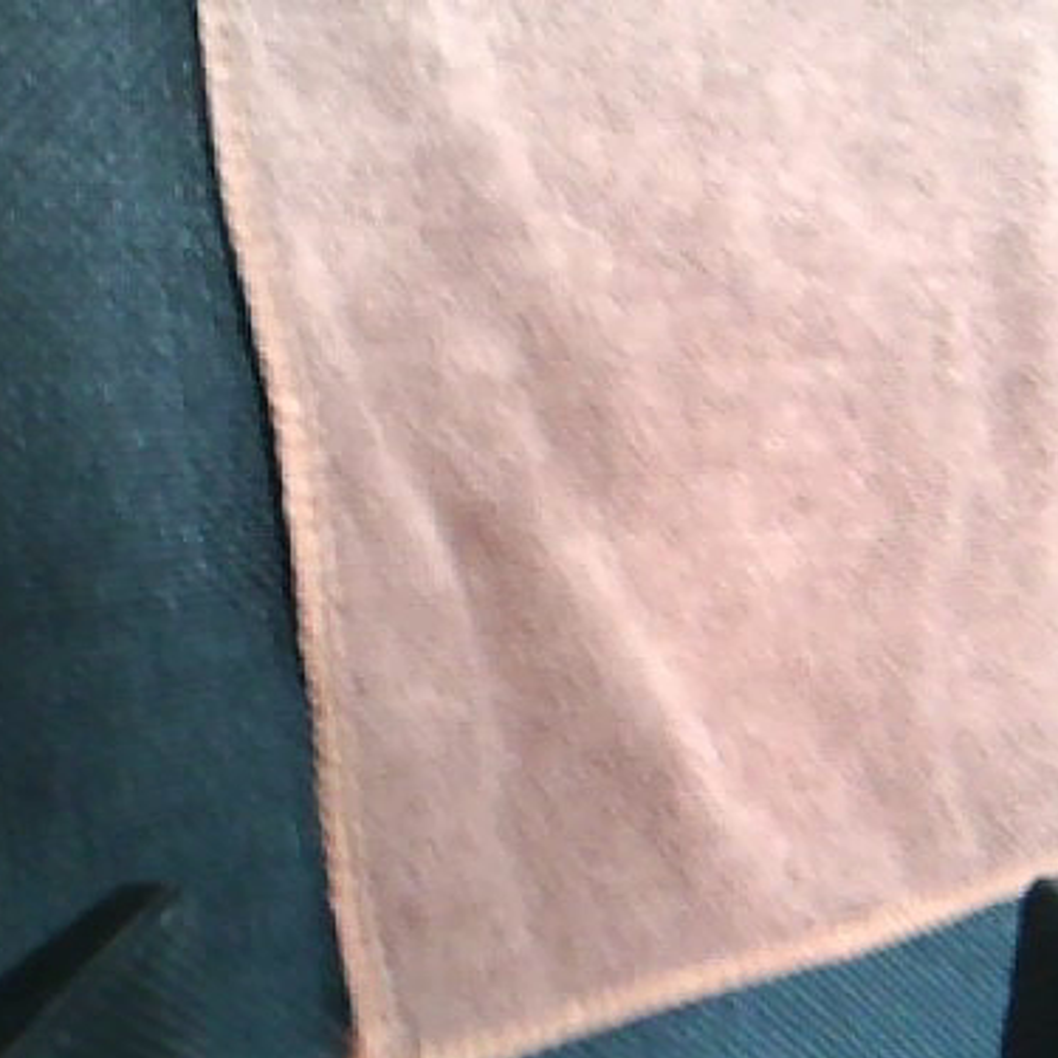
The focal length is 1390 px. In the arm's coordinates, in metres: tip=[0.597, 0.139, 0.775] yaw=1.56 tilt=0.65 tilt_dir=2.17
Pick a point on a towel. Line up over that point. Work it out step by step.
Towel: pixel (839, 481)
Where the gripper would land: (368, 880)
Error right in the picture ≈ 0.079 m
Error up in the picture ≈ 0.052 m
Picture right, in the arm's axes = (cos(yaw), sin(yaw)) = (cos(1.56), sin(1.56)) = (0.011, 1.000)
Picture up, in the arm's axes = (-sin(yaw), cos(yaw)) = (-1.000, 0.011)
Move = error right * picture right + error up * picture up = 0.079 * (0.011, 1.000) + 0.052 * (-1.000, 0.011) = (-0.051, 0.080) m
Target = tip + move = (0.597, 0.139) + (-0.051, 0.080) = (0.546, 0.219) m
Distance to move = sqrt((-0.051)^2 + 0.080^2) = 0.095 m
Lined up to begin with (within 0.02 m)? 0.095 >= 0.02, so no
